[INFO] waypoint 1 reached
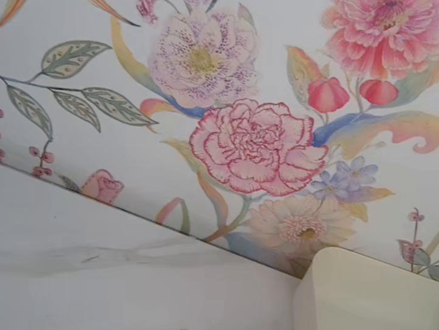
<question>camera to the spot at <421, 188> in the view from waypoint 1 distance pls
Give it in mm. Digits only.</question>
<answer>478</answer>
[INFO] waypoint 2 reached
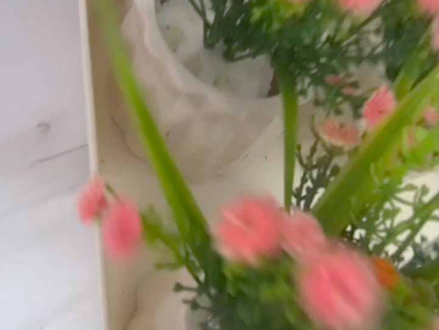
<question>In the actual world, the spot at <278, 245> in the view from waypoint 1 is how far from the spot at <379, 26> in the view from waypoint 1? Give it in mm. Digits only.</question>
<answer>298</answer>
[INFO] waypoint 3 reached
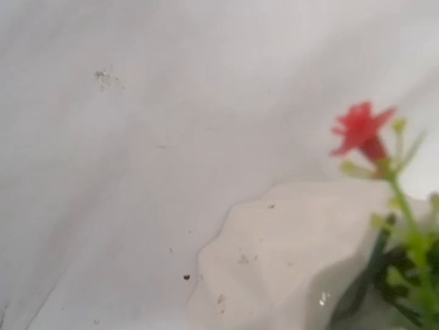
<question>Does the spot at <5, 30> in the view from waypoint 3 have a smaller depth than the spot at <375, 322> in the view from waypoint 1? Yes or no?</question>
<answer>Yes</answer>
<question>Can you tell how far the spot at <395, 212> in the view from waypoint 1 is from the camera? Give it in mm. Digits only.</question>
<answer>503</answer>
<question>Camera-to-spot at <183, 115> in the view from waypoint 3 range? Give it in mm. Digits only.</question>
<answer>156</answer>
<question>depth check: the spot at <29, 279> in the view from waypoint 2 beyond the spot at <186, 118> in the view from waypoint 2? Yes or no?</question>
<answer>Yes</answer>
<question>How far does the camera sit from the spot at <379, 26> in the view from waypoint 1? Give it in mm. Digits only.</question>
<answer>388</answer>
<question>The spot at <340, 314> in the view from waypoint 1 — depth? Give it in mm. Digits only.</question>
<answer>540</answer>
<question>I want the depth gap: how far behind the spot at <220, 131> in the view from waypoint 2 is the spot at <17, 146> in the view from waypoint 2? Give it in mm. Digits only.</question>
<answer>36</answer>
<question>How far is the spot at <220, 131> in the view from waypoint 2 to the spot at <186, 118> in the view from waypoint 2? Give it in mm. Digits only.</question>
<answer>15</answer>
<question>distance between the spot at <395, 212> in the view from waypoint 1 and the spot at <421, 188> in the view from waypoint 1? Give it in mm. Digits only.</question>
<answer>44</answer>
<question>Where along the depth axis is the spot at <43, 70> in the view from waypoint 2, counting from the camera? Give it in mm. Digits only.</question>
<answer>216</answer>
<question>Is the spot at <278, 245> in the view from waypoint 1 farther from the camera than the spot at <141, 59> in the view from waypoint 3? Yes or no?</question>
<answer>Yes</answer>
